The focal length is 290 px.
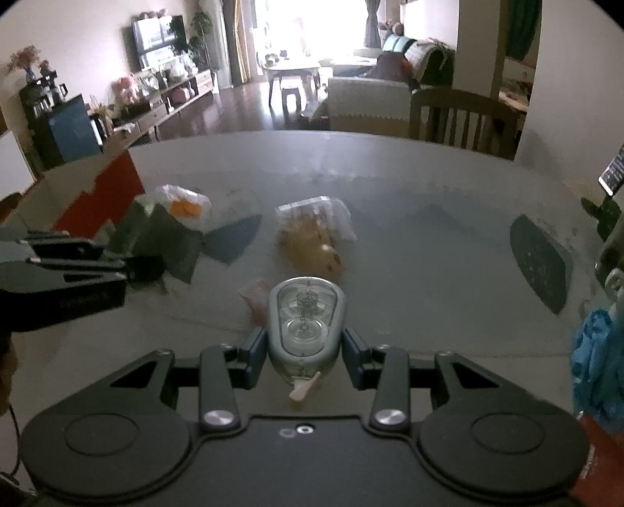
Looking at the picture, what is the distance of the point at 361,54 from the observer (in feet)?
11.07

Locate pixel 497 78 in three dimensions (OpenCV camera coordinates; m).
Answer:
(1.241, -1.240, 1.280)

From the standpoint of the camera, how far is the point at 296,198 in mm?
396

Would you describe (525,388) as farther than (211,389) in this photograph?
Yes

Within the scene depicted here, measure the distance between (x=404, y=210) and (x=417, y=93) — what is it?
27.97 inches

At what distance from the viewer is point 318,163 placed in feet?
1.52

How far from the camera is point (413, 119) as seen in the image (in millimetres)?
867

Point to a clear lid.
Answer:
(306,316)

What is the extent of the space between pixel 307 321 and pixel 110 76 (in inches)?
134.57

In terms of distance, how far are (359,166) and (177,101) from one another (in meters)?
3.52

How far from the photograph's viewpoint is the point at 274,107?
2.95 meters

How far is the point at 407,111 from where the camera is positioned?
60.63 inches

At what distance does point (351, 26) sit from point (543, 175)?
428.1 centimetres

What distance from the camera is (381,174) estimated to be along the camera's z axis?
1.421 ft

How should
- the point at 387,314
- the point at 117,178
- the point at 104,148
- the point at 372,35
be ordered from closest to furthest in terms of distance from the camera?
the point at 387,314
the point at 117,178
the point at 104,148
the point at 372,35

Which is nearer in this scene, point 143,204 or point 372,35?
point 143,204

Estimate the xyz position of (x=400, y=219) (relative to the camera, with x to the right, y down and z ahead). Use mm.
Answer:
(121, -64, 359)

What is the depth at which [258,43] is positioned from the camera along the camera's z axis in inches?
138.08
